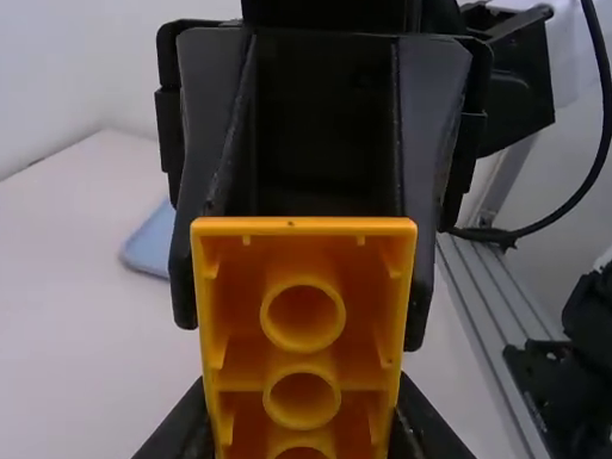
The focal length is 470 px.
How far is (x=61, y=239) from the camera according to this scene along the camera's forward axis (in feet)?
1.827

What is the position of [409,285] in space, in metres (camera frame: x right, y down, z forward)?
(0.017, 0.009, 0.075)

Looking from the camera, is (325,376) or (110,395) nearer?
(325,376)

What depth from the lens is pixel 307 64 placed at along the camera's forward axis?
0.131 meters

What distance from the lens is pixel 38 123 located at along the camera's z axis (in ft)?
2.293

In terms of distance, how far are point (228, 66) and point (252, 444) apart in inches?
3.27

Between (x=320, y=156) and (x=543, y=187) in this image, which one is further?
(x=543, y=187)

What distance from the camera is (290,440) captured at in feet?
0.263

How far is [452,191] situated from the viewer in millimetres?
156

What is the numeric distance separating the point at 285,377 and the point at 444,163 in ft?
0.176

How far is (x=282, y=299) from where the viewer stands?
7.6cm

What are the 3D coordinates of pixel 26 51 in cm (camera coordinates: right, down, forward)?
(-37.9, -24.1, 62.6)

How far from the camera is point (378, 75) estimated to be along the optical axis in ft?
0.436

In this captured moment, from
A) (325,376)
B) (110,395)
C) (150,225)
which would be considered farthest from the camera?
(150,225)

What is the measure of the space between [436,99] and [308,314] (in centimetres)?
6.1

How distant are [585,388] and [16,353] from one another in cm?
50.8

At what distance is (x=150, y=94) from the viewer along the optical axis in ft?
2.873

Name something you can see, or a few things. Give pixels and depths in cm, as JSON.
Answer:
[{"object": "block", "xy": [302, 379], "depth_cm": 8.1}]
